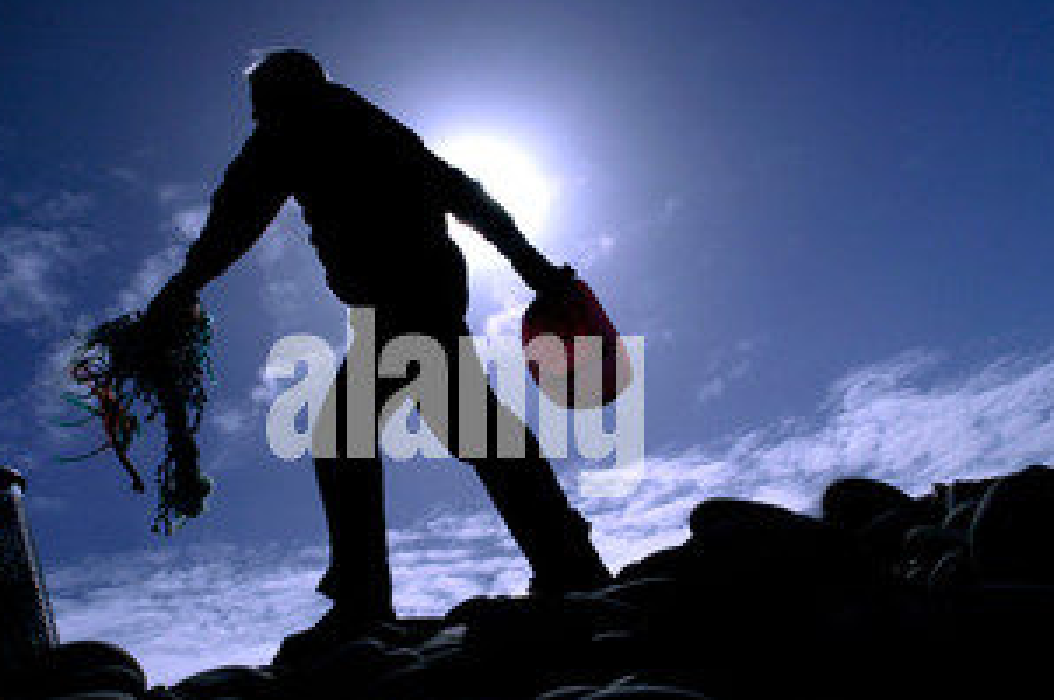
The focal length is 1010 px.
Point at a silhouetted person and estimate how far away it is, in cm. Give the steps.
Pixel: (400, 292)
Edges: (281, 54), (534, 586)
Span in pixels = sqrt((534 - 281)^2 + (586 - 54)^2) = 589 px
Real span ≈ 158.0 cm
Distance = focal length * real span / span in pixels = 1010 * 158.0 / 589 = 270.9 cm
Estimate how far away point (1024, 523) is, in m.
1.85
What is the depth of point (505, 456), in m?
2.67
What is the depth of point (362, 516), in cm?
268.8
